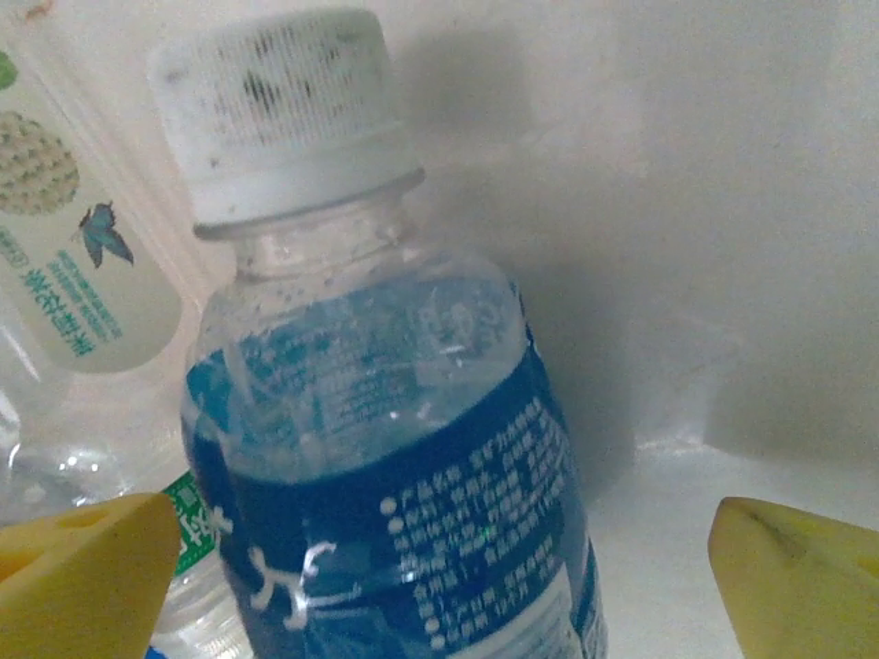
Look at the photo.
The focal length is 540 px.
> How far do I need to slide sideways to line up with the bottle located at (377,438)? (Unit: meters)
0.008 m to the left.
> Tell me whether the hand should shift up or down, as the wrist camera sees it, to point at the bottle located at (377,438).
Up.
